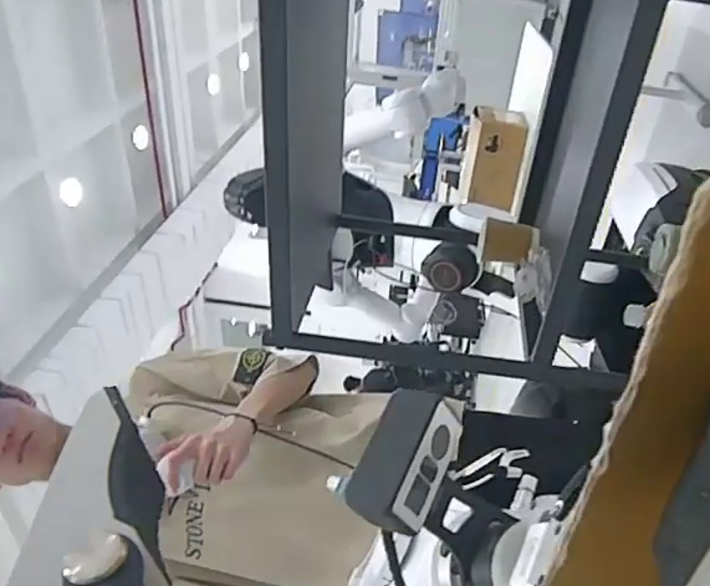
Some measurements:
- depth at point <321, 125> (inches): 29.0
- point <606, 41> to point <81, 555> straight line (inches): 26.1
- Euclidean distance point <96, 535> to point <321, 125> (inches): 27.2
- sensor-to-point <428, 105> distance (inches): 55.4
